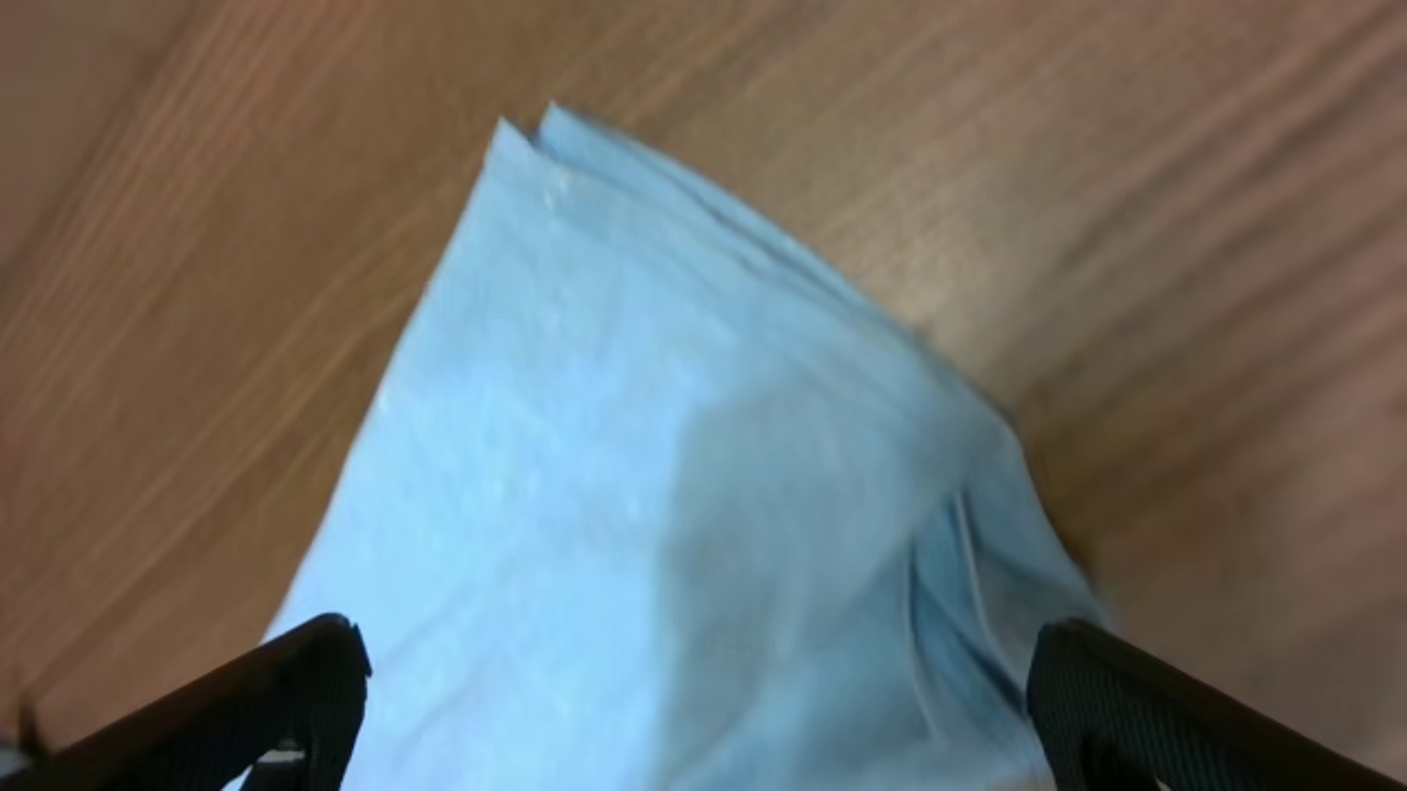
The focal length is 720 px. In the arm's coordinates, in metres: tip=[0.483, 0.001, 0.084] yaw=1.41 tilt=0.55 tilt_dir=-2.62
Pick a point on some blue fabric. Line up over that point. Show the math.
Blue fabric: at (691, 561)
Going straight down, the gripper lands at: (826, 528)
Error right in the image ≈ -0.037 m
Error up in the image ≈ -0.012 m
Image right, in the arm's axes = (cos(yaw), sin(yaw)) = (cos(1.41), sin(1.41)) = (0.160, 0.987)
Image up, in the arm's axes = (-sin(yaw), cos(yaw)) = (-0.987, 0.160)
Move = error right × image right + error up × image up = -0.037 × (0.160, 0.987) + (-0.012) × (-0.987, 0.160) = (0.006, -0.038) m
Target = tip + move = (0.483, 0.001) + (0.006, -0.038) = (0.489, -0.037) m
Length of the move = √(0.006² + (-0.038)²) = 0.038 m
Already lined up (within 0.02 m)? 0.038 ≥ 0.02, so no
